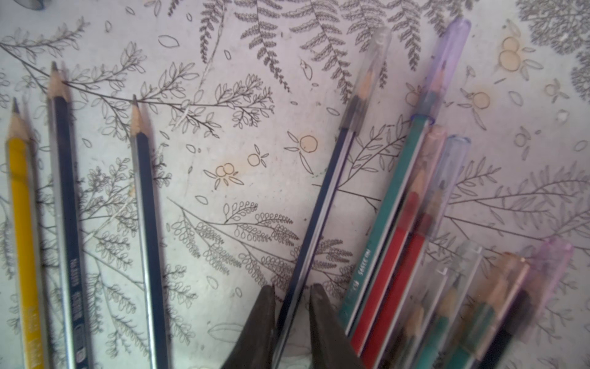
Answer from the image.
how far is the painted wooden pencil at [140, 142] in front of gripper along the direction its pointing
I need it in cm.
3.0

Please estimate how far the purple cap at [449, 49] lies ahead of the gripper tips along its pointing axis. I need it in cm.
5.9

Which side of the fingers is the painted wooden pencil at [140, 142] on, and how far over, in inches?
2.8 left

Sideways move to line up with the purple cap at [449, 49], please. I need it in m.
0.079 right

